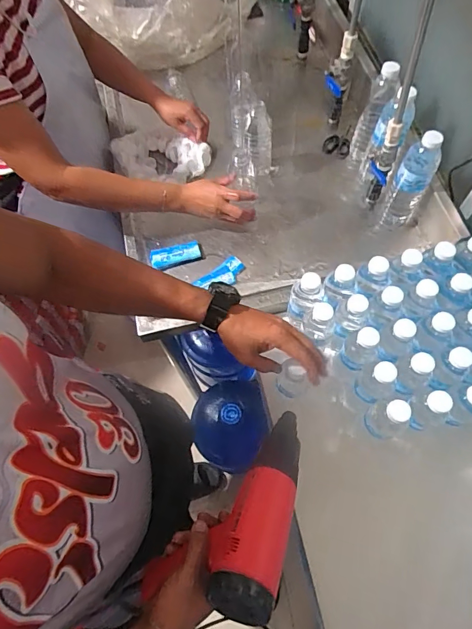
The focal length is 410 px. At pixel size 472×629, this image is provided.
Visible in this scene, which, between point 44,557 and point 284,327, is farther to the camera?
point 284,327

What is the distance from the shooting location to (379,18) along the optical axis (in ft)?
3.734

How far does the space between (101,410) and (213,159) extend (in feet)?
2.282

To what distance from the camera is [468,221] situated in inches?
29.73

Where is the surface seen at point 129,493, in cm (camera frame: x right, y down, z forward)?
(-11.8, 19.9, 45.2)

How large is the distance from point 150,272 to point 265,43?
0.902m

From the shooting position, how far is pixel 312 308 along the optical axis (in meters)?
0.659

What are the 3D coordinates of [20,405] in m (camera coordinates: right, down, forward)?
(-0.170, 0.072, 0.322)

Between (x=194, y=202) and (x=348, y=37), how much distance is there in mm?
446

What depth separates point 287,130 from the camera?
1017 millimetres

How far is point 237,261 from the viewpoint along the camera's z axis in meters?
0.837

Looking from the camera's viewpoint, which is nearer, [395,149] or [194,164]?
[395,149]

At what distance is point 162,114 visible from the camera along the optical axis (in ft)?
3.072

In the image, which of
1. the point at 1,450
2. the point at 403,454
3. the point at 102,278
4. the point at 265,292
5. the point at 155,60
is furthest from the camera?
the point at 155,60

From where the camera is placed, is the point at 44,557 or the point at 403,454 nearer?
the point at 44,557

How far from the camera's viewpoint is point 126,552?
45.4cm

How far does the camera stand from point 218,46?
1.084 meters

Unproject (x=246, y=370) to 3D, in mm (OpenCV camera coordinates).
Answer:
(32, 175, 1271)

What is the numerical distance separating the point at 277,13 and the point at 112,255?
3.252ft

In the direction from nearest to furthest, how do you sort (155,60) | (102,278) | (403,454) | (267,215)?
(102,278), (403,454), (267,215), (155,60)

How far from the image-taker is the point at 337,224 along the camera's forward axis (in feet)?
2.871

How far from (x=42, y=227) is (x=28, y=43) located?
46.6 cm

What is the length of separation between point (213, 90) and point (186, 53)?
4.56 inches
